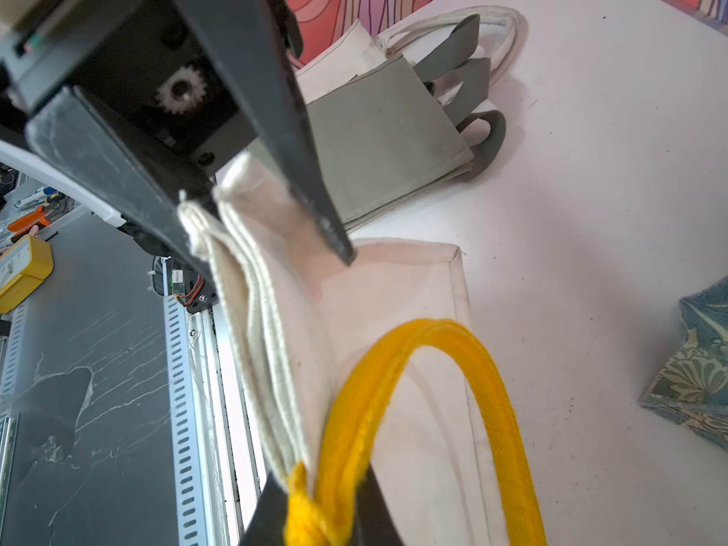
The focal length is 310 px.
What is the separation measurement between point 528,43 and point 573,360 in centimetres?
44.0

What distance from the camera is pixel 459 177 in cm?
43.9

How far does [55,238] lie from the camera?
59.6cm

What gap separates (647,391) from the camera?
1.022ft

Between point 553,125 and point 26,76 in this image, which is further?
point 553,125

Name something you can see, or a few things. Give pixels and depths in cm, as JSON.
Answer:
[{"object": "yellow handle knot", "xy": [304, 510], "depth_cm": 6.2}]

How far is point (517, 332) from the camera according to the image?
1.168 feet

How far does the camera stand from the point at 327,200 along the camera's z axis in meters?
0.087

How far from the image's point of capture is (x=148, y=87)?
0.284 ft

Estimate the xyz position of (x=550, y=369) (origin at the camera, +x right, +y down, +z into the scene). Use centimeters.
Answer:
(18.6, 9.1, 33.8)

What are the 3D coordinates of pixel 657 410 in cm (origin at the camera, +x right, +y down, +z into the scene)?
(25.6, 11.3, 30.8)

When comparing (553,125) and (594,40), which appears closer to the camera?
(553,125)

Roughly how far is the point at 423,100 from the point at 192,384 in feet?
1.651

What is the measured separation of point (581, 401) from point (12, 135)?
1.400ft

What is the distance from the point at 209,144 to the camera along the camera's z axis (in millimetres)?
119

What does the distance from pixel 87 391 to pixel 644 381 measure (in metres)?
0.718

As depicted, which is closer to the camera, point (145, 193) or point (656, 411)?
point (145, 193)

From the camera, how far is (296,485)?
6.2 centimetres
